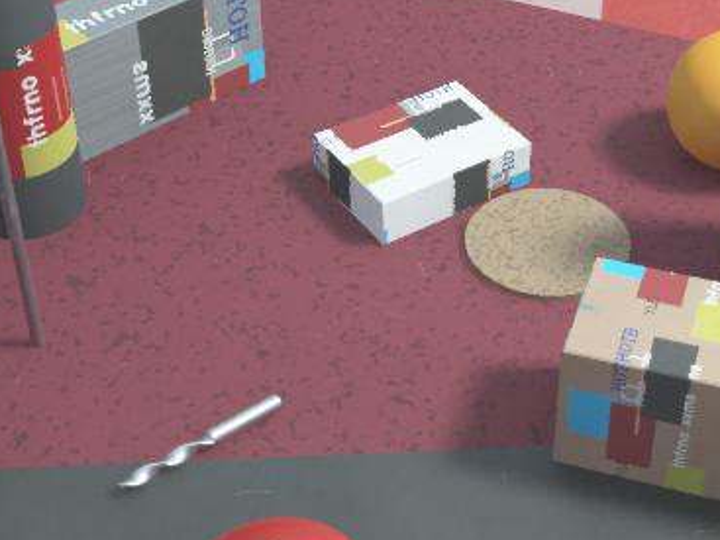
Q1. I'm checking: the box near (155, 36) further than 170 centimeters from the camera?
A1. no

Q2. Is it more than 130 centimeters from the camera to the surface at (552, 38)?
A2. no

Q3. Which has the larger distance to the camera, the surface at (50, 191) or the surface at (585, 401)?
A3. the surface at (50, 191)

